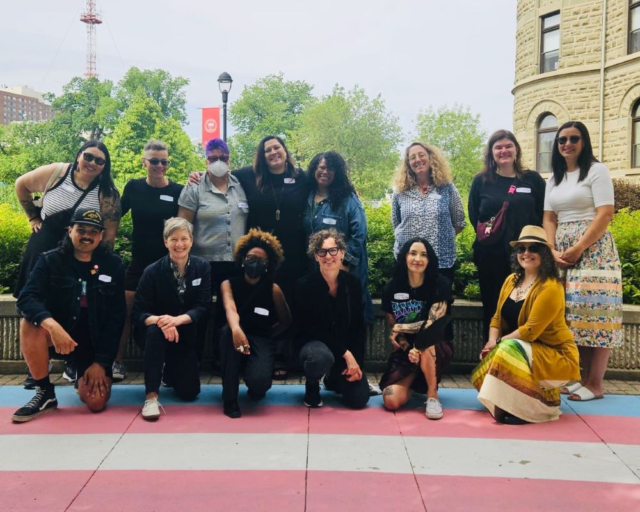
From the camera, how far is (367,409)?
4.84 meters

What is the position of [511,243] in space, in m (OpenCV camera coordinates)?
(1.49, -0.09, 4.82)

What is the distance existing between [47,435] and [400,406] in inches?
101

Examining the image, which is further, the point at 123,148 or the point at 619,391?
the point at 123,148

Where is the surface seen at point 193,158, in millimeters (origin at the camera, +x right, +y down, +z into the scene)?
(-8311, -6397, 40719)

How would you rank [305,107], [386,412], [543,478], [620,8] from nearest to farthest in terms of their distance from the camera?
[543,478] < [386,412] < [620,8] < [305,107]

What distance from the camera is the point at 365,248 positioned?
18.1 feet

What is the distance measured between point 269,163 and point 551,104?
18.5 m

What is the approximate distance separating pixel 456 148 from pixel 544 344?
33230 millimetres

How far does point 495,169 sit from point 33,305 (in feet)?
12.9

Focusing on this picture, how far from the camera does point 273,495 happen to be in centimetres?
329

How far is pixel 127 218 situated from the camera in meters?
6.81

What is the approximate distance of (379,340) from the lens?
19.6 ft

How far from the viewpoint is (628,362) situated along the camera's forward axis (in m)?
5.70

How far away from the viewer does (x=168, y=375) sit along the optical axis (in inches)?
202

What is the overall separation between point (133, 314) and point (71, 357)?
777 mm

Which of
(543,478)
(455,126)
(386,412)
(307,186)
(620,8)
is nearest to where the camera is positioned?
(543,478)

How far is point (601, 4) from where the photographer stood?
20125mm

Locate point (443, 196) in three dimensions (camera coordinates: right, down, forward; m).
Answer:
(1.09, -0.53, 5.48)

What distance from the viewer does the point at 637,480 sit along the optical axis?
11.5ft

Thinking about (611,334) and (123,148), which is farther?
(123,148)

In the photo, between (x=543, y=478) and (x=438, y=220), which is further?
(x=438, y=220)

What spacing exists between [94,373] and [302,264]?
1981 mm
